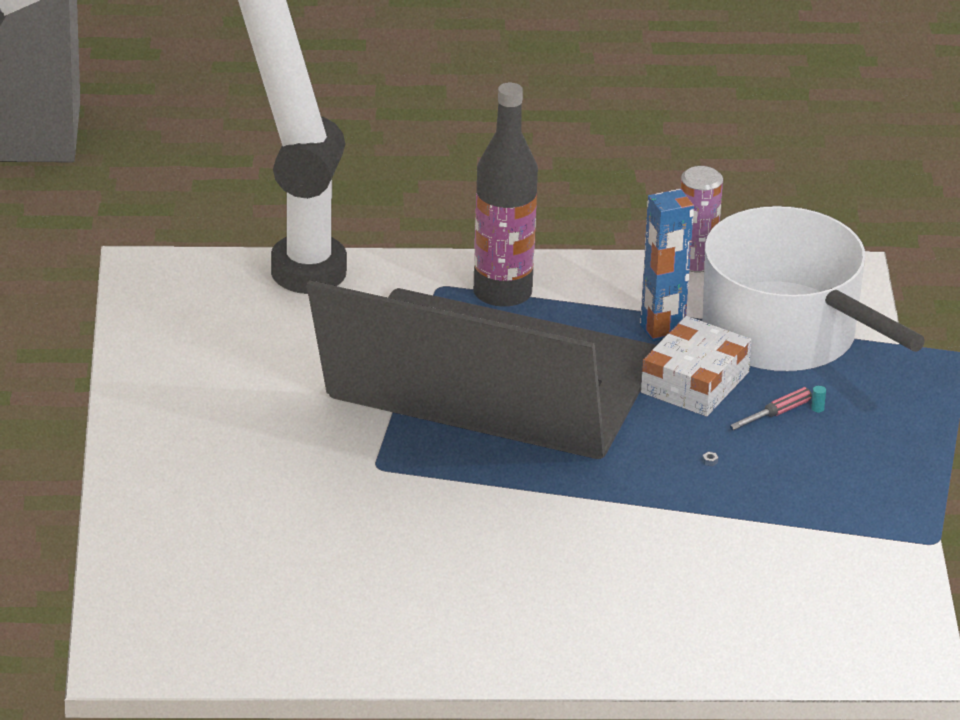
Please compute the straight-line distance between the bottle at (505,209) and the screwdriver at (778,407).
about 0.43 metres
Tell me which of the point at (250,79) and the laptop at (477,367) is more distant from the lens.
the point at (250,79)
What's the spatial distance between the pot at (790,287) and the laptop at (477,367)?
about 0.56 metres
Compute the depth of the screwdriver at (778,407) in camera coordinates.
about 5.07 metres
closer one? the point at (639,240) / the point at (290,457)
the point at (290,457)
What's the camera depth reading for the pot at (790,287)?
about 5.30 metres
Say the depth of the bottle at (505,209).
about 5.16 metres
